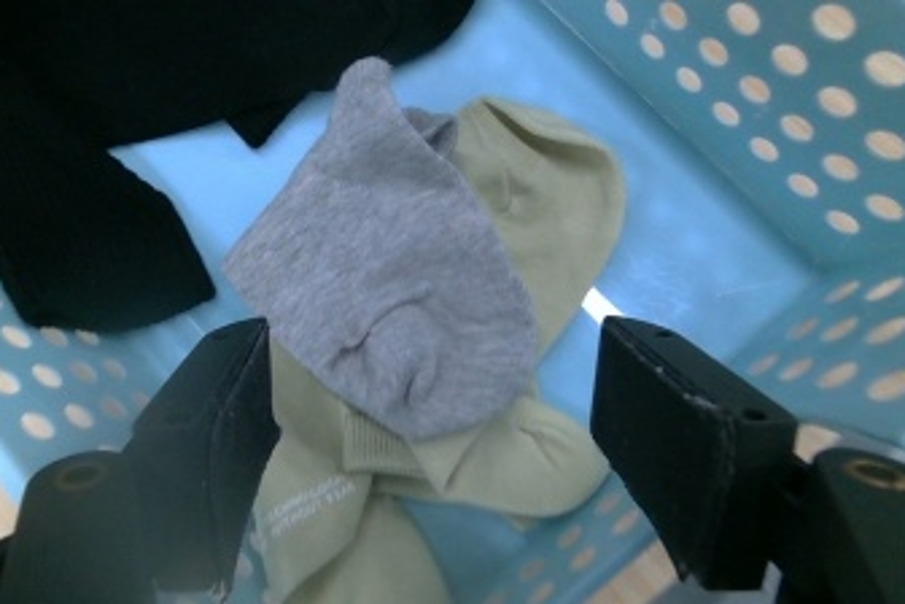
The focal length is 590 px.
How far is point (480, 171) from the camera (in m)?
0.196
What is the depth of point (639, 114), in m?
0.195
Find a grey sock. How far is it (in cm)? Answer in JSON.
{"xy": [391, 295], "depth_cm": 18.4}
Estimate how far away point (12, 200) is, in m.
0.195
